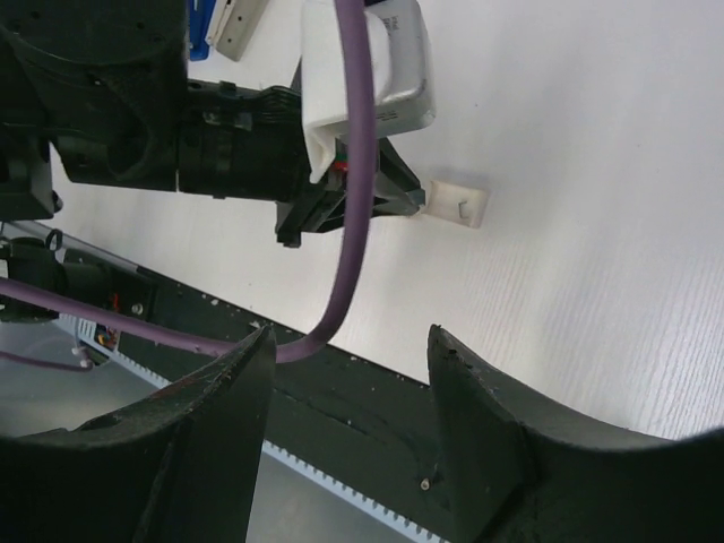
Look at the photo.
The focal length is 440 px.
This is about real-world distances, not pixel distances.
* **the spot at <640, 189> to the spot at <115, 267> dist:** 577 millimeters
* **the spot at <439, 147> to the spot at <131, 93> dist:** 278 millimeters
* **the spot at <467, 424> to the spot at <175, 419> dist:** 60 millimeters
